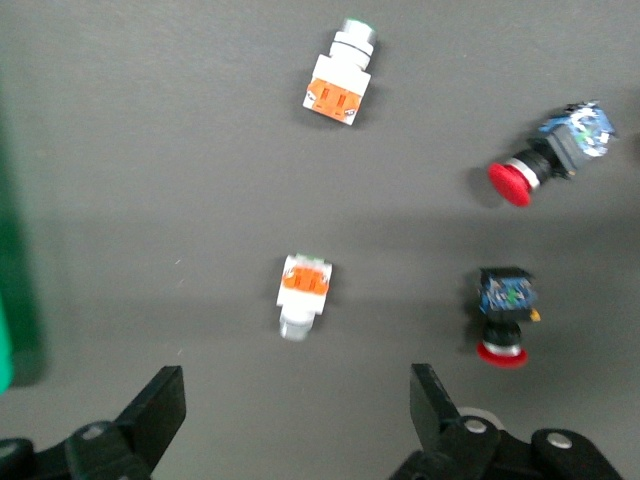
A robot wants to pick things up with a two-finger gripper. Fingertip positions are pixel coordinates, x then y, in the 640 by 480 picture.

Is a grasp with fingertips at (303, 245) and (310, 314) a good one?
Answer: No

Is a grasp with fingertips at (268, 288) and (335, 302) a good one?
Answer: Yes

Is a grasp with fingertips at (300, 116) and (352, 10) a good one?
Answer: Yes

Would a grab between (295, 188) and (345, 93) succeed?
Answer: No

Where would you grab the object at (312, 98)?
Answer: [[304, 57], [380, 89]]

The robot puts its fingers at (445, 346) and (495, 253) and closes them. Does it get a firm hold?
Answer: No

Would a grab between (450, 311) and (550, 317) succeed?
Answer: Yes

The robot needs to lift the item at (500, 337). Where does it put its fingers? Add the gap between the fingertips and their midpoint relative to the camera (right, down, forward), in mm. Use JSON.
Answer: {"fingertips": [[464, 313], [540, 310]], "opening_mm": 62, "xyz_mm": [149, 56, 321]}

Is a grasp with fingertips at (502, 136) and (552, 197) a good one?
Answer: Yes

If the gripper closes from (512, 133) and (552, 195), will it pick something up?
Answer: Yes

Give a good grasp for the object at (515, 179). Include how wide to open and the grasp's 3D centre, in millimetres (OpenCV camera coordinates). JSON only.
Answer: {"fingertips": [[521, 121], [564, 188]], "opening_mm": 62, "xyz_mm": [163, -65, 284]}

